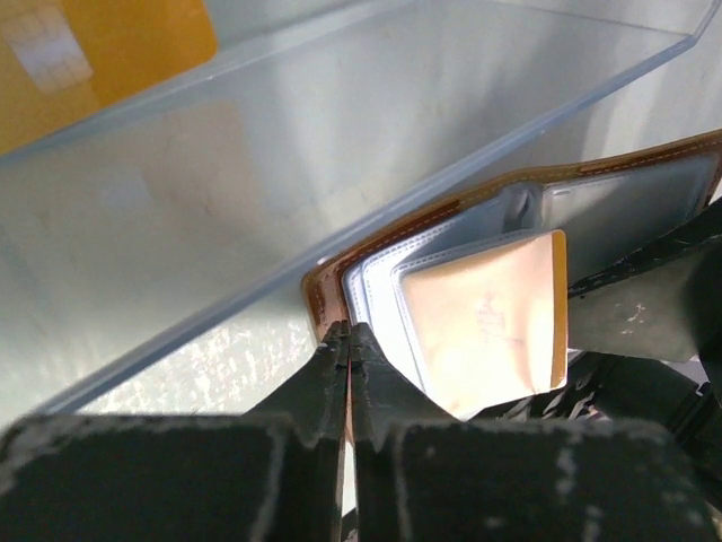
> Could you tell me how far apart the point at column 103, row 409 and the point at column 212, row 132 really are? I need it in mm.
72
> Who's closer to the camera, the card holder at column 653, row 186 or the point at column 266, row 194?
point at column 266, row 194
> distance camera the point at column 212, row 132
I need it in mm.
101
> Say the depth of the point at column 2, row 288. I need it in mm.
89
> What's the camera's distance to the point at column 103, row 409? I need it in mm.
117
